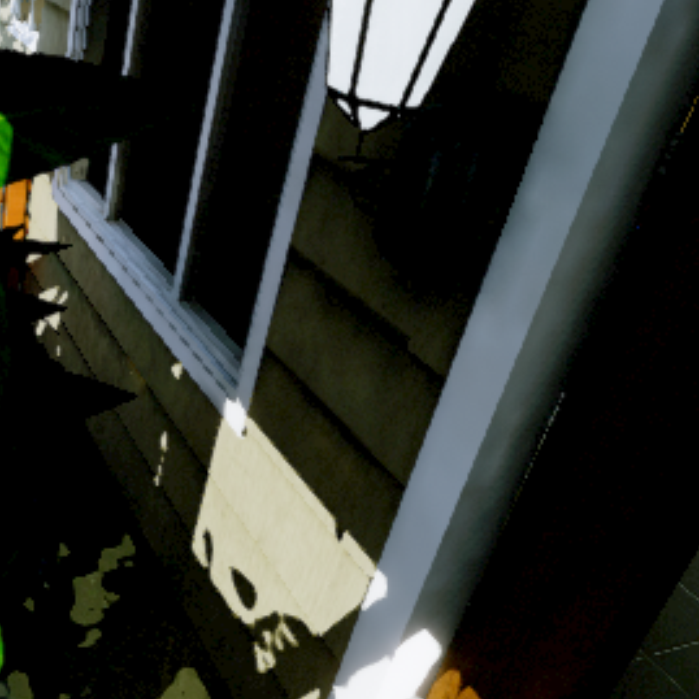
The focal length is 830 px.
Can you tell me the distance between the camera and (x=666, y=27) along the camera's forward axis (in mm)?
1270

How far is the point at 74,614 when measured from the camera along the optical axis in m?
2.41

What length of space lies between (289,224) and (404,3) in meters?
0.82

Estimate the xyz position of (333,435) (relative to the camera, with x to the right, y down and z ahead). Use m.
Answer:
(-0.05, 0.20, 1.93)

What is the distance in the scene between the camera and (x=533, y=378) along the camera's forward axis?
4.96 feet

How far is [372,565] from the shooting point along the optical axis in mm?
1802

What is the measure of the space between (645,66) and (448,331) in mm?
541

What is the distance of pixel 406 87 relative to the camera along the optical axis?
1.34 meters

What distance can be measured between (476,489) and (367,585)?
0.41 meters

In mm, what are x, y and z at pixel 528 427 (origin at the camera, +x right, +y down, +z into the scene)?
(307, 143, 1576)

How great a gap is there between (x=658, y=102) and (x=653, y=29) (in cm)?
12

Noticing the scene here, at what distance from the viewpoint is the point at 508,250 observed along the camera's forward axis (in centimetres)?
147

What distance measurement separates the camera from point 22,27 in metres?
7.42

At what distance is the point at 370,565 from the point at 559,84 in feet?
3.31

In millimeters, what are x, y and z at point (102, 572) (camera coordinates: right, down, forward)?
(-814, 737, 2609)

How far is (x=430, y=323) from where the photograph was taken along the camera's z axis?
1647mm

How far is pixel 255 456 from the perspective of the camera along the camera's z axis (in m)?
2.22
